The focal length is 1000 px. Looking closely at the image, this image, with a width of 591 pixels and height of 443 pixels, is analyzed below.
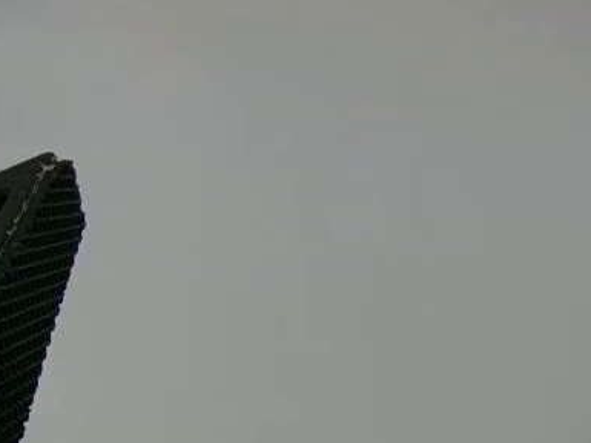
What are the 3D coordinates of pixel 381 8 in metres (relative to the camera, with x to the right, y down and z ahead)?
(0.041, -0.099, 0.462)

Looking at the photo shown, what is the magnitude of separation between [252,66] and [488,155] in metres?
0.12

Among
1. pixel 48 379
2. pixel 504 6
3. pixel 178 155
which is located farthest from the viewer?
pixel 504 6

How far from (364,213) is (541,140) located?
79 mm

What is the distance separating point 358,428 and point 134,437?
61 mm

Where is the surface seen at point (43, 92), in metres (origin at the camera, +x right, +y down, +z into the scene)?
(-0.102, -0.053, 0.421)

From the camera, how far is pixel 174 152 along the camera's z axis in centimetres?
38.0

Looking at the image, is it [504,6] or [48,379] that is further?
[504,6]

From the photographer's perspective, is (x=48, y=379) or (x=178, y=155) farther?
(x=178, y=155)

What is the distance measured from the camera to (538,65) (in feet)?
1.36

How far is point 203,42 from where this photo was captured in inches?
17.53

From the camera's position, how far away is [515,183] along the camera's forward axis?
0.35 meters

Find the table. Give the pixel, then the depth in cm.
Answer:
[387,267], 32.2 cm

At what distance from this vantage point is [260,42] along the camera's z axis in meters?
0.44

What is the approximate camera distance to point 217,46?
0.44 meters

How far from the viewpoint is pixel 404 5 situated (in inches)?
18.12

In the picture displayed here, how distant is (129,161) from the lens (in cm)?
37.9

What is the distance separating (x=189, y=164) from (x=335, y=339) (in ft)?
0.35
